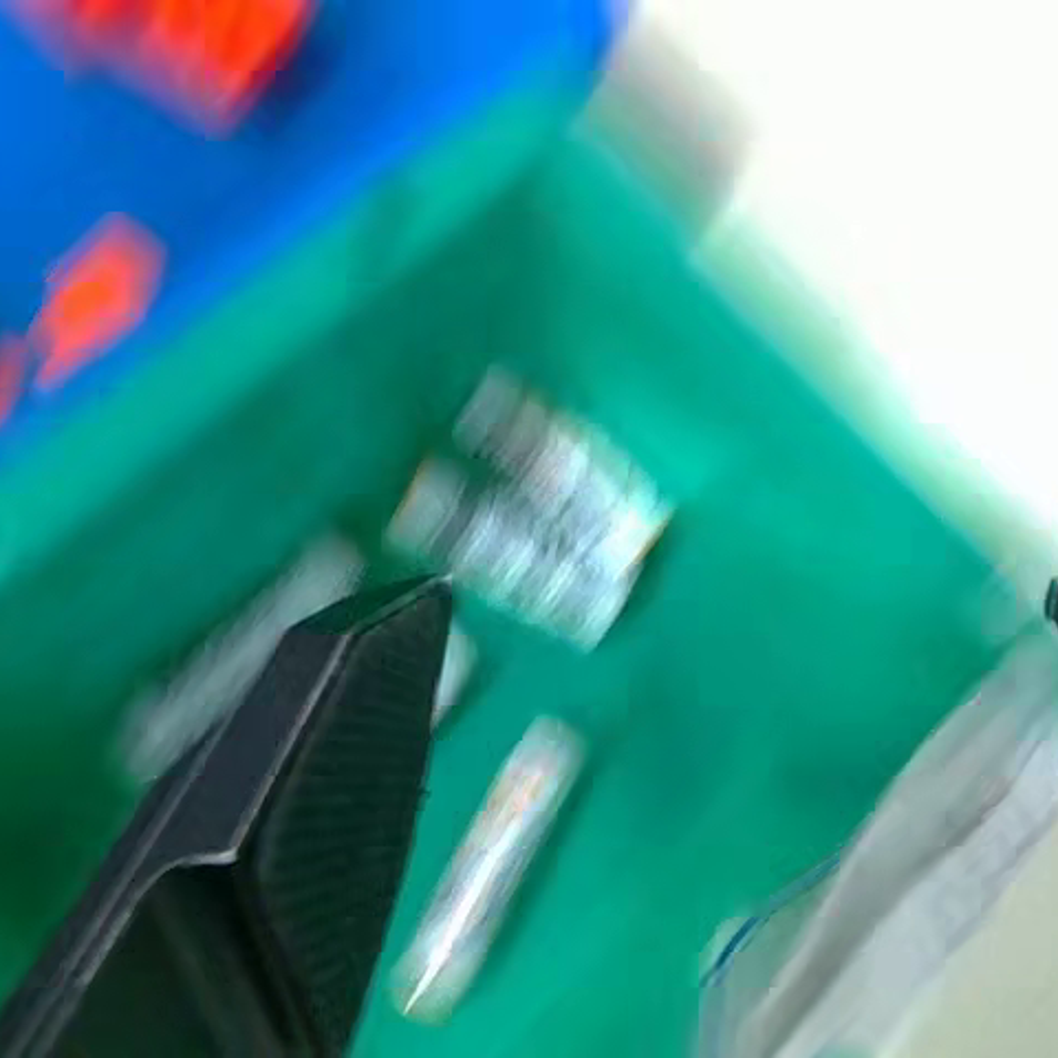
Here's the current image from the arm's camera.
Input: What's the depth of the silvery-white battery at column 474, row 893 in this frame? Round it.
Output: 0.17 meters
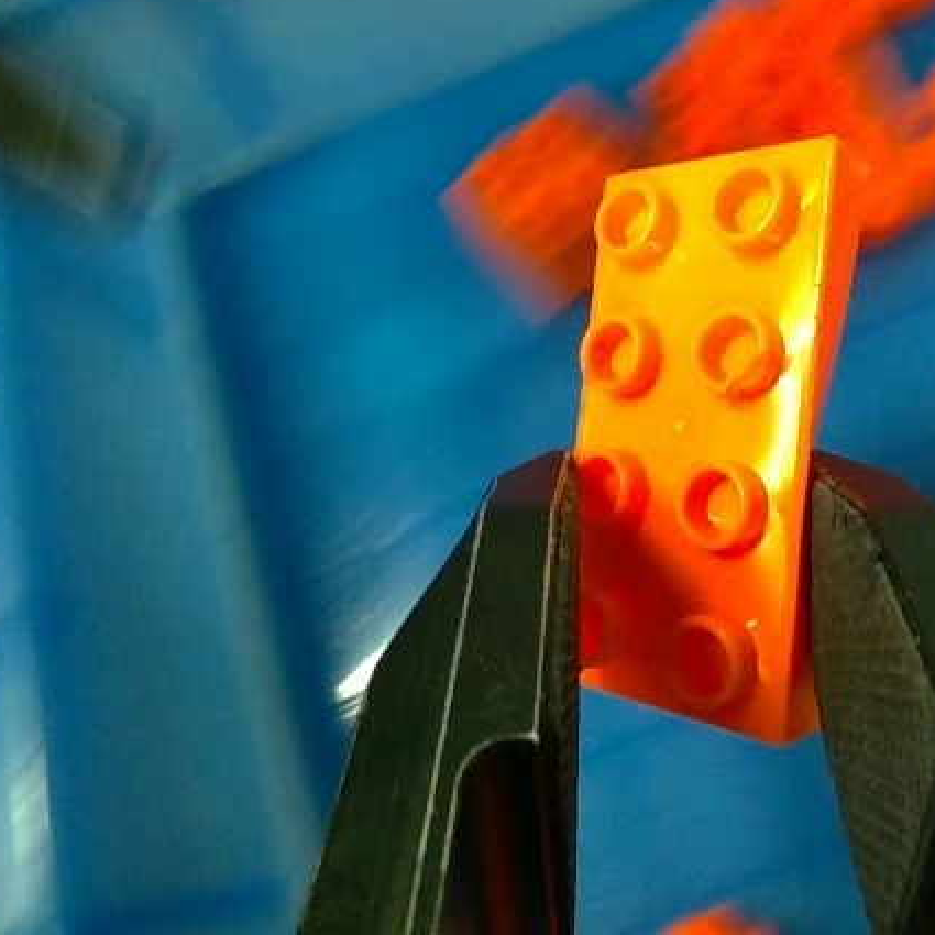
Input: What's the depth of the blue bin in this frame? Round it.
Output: 0.18 meters
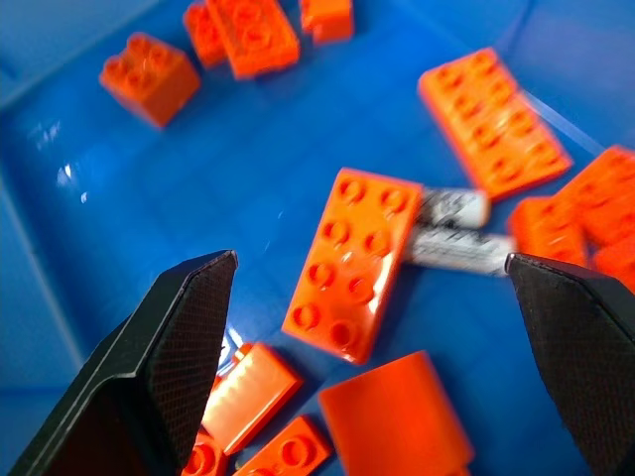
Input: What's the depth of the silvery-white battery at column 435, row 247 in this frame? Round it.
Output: 0.13 meters
